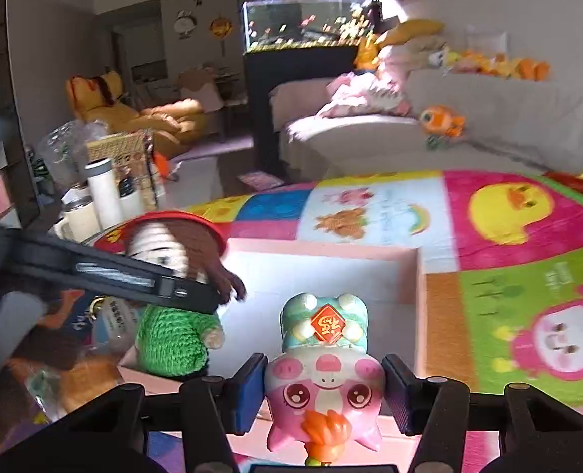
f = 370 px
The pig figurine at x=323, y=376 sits 4.4 inches from the camera.
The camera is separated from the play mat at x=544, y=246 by 14.1 inches.
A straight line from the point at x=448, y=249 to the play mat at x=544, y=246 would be 4.6 inches long.
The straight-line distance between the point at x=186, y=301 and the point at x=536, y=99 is 48.0 inches.
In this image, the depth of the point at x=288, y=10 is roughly 85.7 inches.
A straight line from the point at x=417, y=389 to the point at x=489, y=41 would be 69.3 inches long.
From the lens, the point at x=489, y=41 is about 52.7 inches away.
